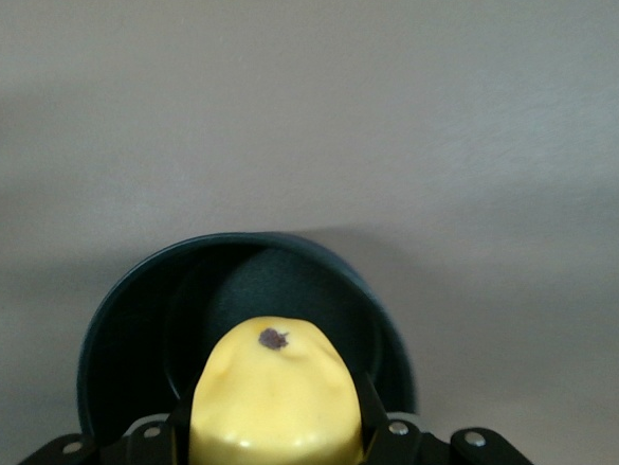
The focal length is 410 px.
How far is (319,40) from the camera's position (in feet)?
0.878

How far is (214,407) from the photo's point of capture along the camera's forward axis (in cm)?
11.6

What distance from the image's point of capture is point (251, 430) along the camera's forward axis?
4.25 inches

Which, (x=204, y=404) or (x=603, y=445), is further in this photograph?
(x=603, y=445)

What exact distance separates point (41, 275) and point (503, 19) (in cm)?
36.1

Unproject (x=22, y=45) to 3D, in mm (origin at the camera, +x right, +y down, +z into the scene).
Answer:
(-201, -131, 288)

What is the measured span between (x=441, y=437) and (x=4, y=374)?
0.327 m

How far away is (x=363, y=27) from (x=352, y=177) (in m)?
0.096

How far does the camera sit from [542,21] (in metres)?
0.254

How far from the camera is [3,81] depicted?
29.1cm

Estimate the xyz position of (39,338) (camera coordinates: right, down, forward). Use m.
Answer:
(-0.202, 0.079, 0.303)

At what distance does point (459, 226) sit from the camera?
26.7 cm

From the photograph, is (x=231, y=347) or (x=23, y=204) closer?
(x=231, y=347)

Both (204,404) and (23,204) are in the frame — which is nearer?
(204,404)

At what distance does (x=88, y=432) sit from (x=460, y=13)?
12.83 inches

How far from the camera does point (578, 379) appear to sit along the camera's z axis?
266 mm

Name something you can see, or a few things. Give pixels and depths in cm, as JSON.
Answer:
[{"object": "potato", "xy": [274, 408], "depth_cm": 11.2}]

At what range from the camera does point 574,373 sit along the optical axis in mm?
266
